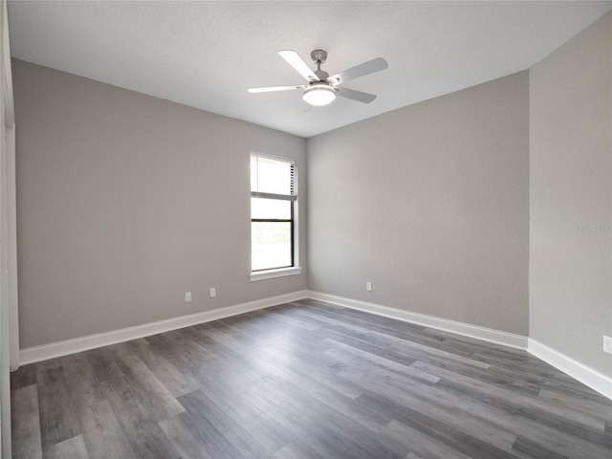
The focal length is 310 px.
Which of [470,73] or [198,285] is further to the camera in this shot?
[198,285]

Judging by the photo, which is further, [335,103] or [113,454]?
[335,103]

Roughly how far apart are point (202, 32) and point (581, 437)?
3.70m

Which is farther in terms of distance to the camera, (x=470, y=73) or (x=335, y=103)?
(x=335, y=103)

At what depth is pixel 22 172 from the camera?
279 centimetres

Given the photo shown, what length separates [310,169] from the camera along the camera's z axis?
17.2 feet

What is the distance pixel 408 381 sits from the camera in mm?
2467

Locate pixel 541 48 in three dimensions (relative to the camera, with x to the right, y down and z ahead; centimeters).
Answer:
(200, -154, 264)

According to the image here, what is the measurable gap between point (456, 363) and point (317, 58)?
115 inches

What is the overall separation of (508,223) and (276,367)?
2.66 metres

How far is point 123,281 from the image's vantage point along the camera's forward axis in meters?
3.35

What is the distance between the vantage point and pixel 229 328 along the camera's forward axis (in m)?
3.70

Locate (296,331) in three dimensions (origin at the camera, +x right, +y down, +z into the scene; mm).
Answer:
(-105, 1179, 3607)

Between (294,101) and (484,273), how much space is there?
9.45 feet

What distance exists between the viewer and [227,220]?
4242 millimetres

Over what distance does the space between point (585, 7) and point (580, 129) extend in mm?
848

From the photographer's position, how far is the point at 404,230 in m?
4.00

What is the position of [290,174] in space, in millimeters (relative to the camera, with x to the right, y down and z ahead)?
(-263, -915, 5184)

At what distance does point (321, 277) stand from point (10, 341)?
12.1ft

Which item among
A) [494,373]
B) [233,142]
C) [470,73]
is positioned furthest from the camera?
[233,142]

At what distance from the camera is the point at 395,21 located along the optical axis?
7.54 ft

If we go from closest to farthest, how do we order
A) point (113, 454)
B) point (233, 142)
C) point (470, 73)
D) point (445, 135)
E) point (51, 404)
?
point (113, 454), point (51, 404), point (470, 73), point (445, 135), point (233, 142)

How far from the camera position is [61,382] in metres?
2.46
